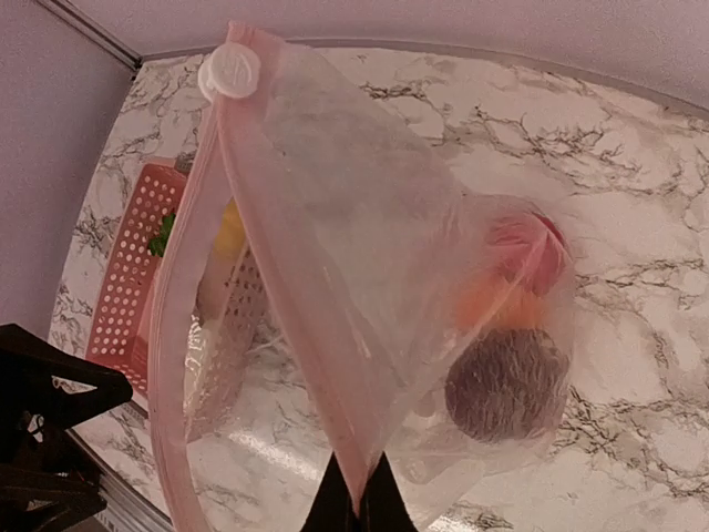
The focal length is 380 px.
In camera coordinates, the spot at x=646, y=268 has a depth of 299 mm.
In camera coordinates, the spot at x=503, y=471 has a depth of 311 mm.
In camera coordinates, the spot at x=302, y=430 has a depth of 387 mm.
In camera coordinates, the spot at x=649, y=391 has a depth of 278 mm.
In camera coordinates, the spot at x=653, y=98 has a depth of 316 mm.
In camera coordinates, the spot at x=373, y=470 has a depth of 75 mm.
